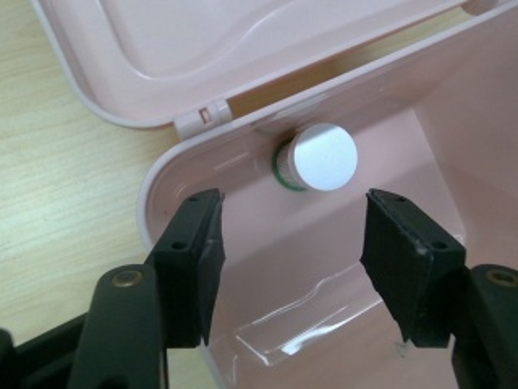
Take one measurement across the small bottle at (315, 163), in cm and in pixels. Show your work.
True span ≈ 3.9 cm
Edge pixels: (315, 123), (315, 190)
Span in pixels = 190 - 123 = 67 px
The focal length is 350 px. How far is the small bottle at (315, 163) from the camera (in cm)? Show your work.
Distance from the camera = focal length * true span / span in pixels = 350 * 3.9 / 67 = 20.4 cm
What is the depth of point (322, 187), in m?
0.206
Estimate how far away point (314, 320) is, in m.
0.262
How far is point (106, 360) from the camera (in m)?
0.050
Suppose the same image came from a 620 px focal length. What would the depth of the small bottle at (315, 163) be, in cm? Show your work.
Distance from the camera = focal length * true span / span in pixels = 620 * 3.9 / 67 = 36.1 cm
